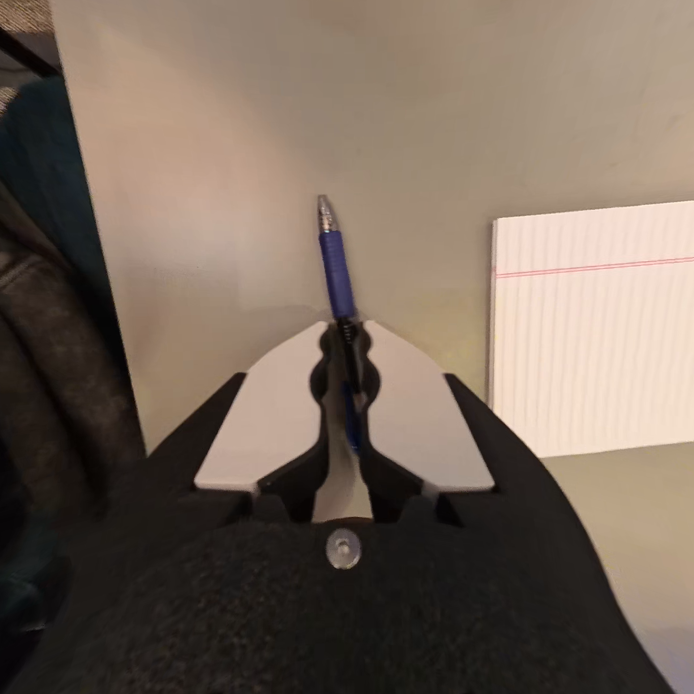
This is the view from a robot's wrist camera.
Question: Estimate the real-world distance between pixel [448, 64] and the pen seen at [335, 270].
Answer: 100 mm.

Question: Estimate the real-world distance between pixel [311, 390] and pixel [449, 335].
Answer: 92 mm.

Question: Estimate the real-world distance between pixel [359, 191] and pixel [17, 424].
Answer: 289 mm.

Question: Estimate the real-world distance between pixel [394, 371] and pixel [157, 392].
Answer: 126 mm.

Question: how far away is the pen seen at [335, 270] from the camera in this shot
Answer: 132 mm.

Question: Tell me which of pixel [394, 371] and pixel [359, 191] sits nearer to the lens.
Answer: Pixel [394, 371].

